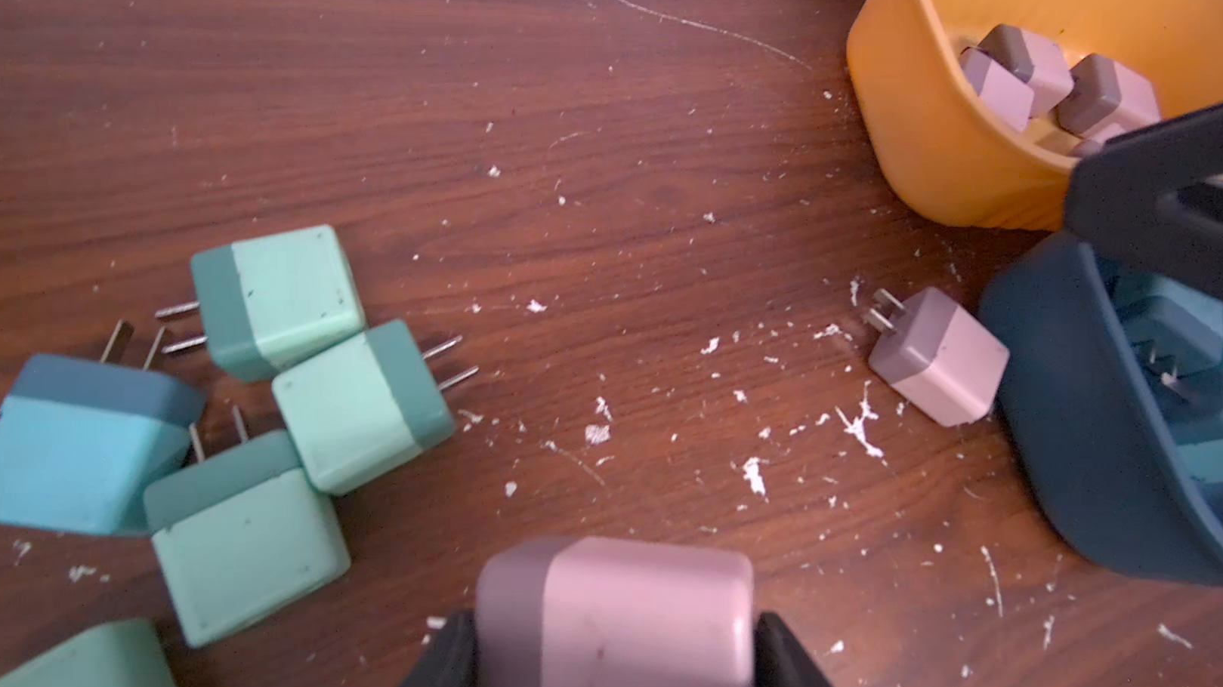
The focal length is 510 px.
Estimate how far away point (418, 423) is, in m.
0.168
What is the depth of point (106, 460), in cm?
14.9
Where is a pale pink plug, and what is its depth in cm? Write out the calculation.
Location: (937, 358)
Edge pixels: (899, 394), (965, 310)
Size in the image = √((965 − 899)² + (394 − 310)²) = 107 px
Physical size ≈ 4.6 cm
Depth = focal length × physical size / size in the image = 510 × 4.6 / 107 = 21.9 cm
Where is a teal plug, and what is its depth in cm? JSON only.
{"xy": [278, 301], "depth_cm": 17.2}
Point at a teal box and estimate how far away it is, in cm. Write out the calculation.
Location: (363, 408)
Edge pixels: (330, 349), (392, 468)
Size in the image = √((392 − 330)² + (468 − 349)²) = 134 px
Physical size ≈ 4.2 cm
Depth = focal length × physical size / size in the image = 510 × 4.2 / 134 = 16.0 cm
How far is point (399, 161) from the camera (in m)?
0.229
